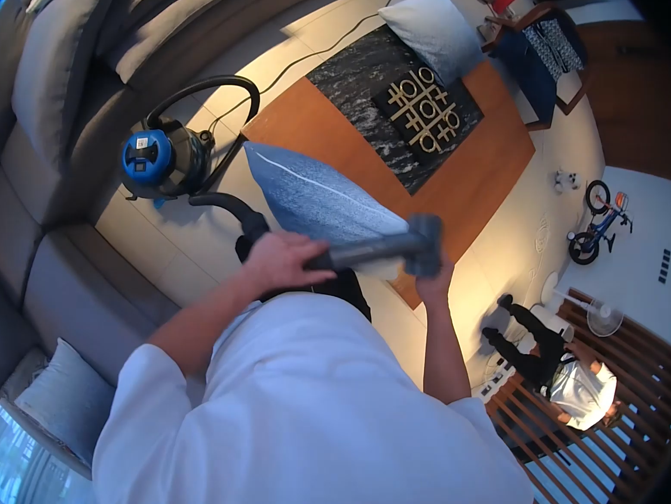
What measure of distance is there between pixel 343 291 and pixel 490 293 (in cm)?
180.1

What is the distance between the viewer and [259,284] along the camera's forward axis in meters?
0.412

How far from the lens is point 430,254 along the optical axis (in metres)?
0.439

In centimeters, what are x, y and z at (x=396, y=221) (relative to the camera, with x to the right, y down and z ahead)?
(11.5, -5.7, 48.7)

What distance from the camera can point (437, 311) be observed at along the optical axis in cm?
45.4

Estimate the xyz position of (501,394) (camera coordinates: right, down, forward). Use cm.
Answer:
(184.8, 152.3, 215.2)

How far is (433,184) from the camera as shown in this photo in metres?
1.004

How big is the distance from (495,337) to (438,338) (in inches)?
81.10

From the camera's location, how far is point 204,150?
3.288ft

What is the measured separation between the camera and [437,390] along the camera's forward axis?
0.387 meters

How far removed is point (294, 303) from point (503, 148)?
124.4cm

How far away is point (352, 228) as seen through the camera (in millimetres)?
529

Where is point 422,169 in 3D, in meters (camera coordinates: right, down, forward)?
(0.353, -0.331, 0.987)

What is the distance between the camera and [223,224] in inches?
47.08

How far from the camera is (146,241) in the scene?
1121mm

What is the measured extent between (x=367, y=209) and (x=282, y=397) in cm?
38.3
